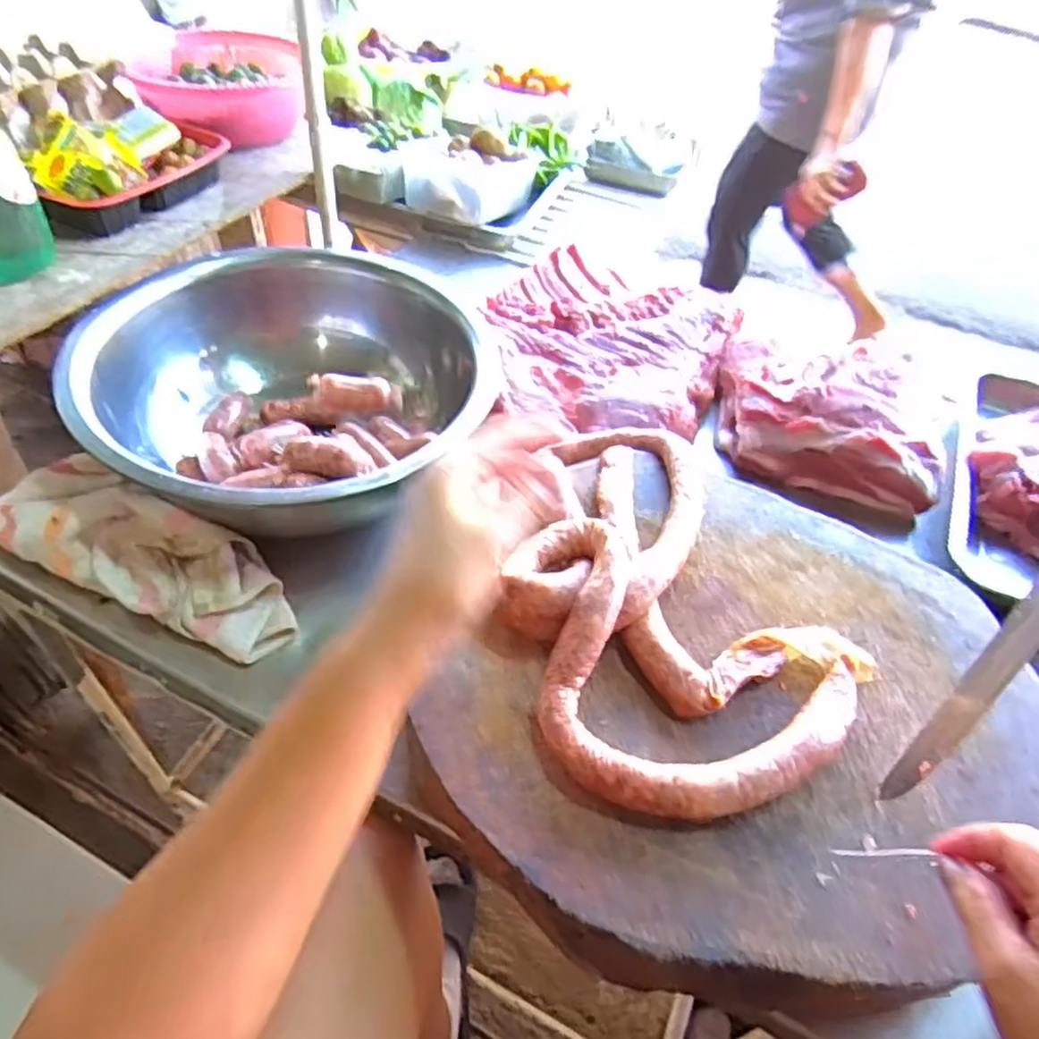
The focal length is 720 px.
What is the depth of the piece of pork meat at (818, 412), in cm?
81.9
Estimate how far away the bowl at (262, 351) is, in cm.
69.9
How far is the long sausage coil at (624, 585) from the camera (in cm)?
53.2
